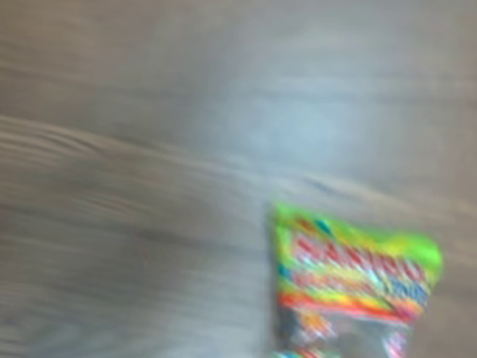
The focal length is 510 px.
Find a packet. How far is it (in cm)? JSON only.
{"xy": [360, 274], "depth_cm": 43.5}
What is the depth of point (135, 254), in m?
0.430
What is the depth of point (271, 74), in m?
0.438
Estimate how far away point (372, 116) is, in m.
0.443
